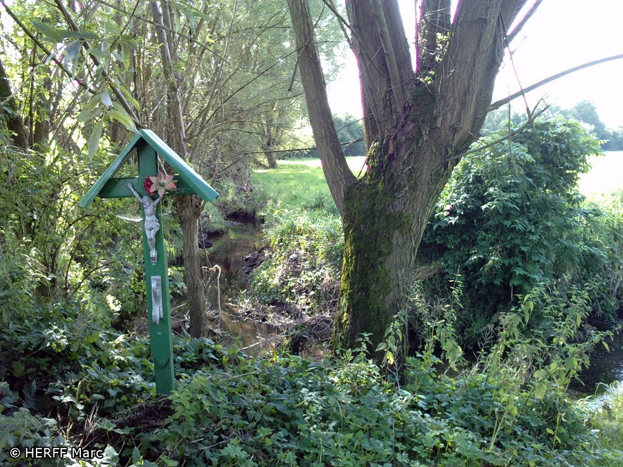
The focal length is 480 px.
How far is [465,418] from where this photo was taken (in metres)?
3.79

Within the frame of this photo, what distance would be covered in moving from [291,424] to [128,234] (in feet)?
9.75

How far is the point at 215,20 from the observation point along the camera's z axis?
7.20 metres

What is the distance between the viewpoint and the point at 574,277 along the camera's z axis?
29.7ft

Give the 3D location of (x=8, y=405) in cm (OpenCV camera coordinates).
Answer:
(-172, 98, 273)

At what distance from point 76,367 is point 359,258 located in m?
2.73

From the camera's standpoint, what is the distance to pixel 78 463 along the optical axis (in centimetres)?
220

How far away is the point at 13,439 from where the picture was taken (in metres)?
2.12

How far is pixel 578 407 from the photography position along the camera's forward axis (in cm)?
464

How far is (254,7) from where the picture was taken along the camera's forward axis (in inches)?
296

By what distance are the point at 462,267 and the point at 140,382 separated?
22.2 ft

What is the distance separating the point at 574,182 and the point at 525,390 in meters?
5.96

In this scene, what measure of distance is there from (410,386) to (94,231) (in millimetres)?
3722

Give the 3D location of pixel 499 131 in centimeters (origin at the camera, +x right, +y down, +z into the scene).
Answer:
(359, -195, 922)

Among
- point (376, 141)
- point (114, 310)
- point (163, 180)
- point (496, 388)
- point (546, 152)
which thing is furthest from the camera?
point (546, 152)

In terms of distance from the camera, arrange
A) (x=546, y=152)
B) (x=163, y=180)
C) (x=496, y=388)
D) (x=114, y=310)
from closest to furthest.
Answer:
(x=163, y=180) < (x=496, y=388) < (x=114, y=310) < (x=546, y=152)

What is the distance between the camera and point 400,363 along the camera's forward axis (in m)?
4.77

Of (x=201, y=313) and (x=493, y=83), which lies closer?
(x=493, y=83)

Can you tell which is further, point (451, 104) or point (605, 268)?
point (605, 268)

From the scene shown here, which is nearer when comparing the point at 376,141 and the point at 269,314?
the point at 376,141

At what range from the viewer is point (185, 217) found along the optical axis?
6418mm

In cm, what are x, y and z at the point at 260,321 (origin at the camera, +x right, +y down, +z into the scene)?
(-98, 168, 923)

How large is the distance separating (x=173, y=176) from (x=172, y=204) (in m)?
3.16
